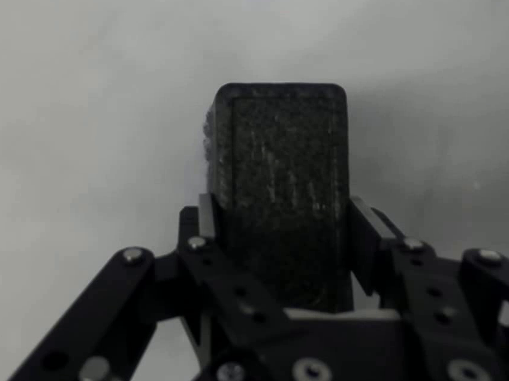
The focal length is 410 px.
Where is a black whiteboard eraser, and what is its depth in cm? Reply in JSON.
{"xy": [287, 146], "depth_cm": 15.8}
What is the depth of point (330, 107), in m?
0.159
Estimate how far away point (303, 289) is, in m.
0.153
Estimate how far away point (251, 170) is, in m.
0.157
